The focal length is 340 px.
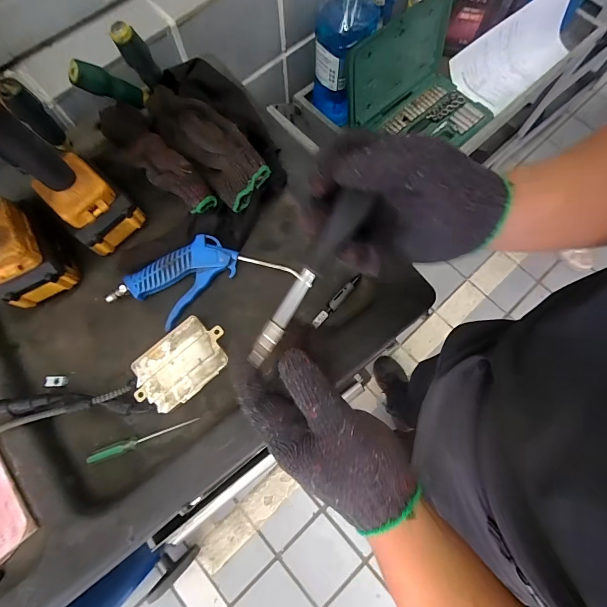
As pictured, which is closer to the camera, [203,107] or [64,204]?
[64,204]

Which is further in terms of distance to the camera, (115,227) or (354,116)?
(354,116)

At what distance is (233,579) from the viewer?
1.149 metres

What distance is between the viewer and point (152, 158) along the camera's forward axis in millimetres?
421

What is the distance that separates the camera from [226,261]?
0.420 m

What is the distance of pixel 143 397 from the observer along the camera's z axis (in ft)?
1.227

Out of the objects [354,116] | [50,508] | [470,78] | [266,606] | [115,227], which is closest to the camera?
[50,508]

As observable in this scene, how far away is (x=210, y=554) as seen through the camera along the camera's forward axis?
1161 millimetres

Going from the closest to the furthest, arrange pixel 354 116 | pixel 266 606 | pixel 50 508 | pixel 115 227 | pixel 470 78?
pixel 50 508 < pixel 115 227 < pixel 354 116 < pixel 470 78 < pixel 266 606

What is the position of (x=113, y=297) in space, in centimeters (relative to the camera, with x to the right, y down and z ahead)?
(-22.6, -0.7, 40.8)

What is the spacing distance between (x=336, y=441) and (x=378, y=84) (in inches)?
29.48

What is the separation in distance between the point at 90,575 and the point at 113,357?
21.4 cm

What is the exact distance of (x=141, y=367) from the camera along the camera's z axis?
383 millimetres

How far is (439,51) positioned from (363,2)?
0.269m

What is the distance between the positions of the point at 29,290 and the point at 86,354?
0.096 meters

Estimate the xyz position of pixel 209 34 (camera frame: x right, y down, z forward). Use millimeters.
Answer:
(-178, -510, 649)

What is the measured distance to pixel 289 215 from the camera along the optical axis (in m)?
0.456

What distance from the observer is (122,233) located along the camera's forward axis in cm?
42.9

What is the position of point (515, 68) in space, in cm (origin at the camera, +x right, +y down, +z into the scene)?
(50.9, -56.5, 82.5)

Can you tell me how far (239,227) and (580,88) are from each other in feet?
6.072

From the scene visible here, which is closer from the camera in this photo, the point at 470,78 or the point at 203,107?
the point at 203,107

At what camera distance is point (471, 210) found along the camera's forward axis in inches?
8.91

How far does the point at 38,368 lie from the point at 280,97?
696 mm
